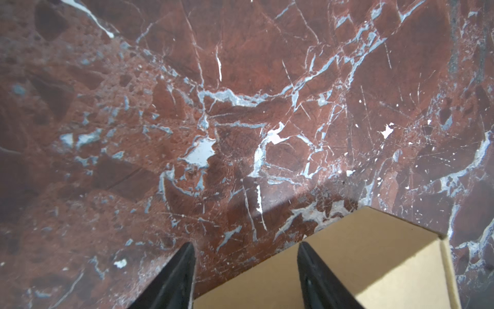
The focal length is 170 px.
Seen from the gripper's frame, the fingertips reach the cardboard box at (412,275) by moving 8.3 cm to the right, 0.1 cm down and 1.1 cm back.
